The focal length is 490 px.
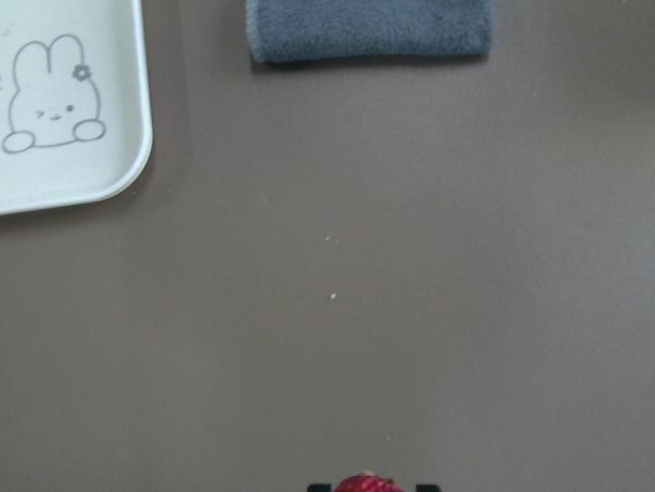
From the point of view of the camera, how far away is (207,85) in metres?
0.264

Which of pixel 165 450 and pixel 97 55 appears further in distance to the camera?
pixel 97 55

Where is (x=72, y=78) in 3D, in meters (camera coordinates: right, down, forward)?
(-0.141, -0.092, 0.273)

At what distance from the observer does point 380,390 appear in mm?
240

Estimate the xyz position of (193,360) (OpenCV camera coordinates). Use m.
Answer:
(-0.068, 0.058, 0.252)

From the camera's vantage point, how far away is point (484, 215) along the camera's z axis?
24.2 cm

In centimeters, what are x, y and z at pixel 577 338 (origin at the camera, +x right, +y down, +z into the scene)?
(11.7, 4.3, 23.2)

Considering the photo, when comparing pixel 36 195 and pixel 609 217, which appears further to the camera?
pixel 36 195

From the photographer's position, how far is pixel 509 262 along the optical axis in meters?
0.238

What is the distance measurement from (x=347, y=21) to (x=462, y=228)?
4.61 inches

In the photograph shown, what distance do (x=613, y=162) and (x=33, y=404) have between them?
0.318 metres

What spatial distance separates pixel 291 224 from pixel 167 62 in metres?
0.113

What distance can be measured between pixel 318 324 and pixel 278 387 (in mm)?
37

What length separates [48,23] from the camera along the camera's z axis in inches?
10.95

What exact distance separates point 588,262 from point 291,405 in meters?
0.158

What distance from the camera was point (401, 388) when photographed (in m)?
0.239

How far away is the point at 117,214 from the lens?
10.38 inches

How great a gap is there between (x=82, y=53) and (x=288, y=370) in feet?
0.678

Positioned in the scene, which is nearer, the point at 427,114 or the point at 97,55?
the point at 427,114

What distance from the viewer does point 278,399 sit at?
0.804ft

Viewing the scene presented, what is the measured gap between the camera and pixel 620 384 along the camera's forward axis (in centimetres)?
22.8
